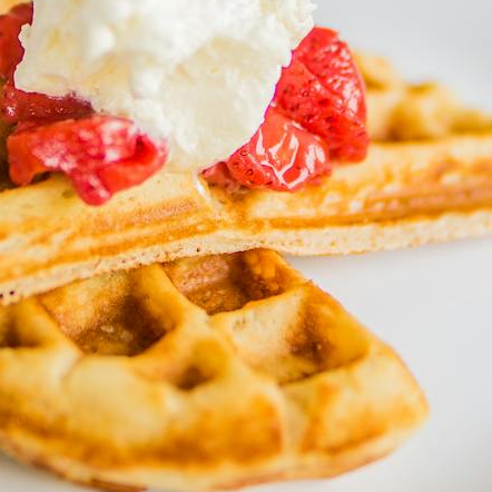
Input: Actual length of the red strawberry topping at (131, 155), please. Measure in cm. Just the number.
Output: 6.5
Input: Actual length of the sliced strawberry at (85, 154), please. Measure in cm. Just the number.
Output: 2.7
